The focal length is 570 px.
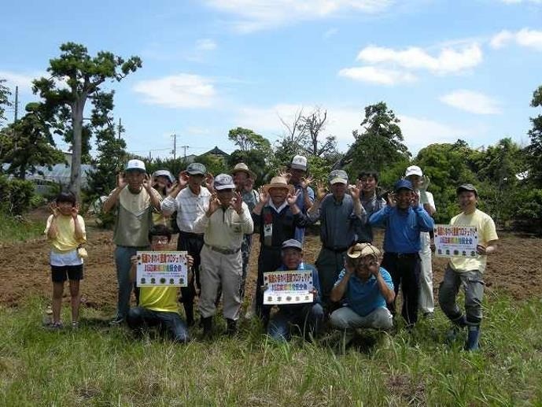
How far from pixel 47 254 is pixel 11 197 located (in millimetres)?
7610

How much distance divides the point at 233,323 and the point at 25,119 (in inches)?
851

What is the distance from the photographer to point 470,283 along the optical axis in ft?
17.7

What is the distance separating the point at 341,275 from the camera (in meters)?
5.47

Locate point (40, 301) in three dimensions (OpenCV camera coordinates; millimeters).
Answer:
(-2899, 1227, 7174)

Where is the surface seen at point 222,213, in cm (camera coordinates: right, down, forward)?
(-48, 10, 565)

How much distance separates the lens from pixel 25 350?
16.5ft

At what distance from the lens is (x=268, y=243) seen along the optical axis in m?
5.89

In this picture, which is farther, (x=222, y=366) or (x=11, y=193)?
(x=11, y=193)

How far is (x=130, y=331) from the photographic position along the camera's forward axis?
18.5ft

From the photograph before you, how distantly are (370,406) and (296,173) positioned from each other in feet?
9.16

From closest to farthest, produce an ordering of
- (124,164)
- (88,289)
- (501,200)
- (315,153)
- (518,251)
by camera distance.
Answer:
(88,289) → (518,251) → (501,200) → (124,164) → (315,153)

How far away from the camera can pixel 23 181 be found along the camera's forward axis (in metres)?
17.9

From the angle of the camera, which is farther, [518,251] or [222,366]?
[518,251]

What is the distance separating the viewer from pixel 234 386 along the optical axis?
13.7ft

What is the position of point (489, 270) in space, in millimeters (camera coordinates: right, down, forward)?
(3652, 1117, 9521)

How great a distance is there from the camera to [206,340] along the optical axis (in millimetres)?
5528

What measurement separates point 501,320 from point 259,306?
2555 millimetres

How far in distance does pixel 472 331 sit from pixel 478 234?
0.93 metres

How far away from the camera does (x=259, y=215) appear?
19.3 ft

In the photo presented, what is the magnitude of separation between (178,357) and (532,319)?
12.7 feet

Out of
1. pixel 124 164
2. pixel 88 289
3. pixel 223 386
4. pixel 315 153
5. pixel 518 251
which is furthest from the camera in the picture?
pixel 315 153

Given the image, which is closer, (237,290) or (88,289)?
(237,290)
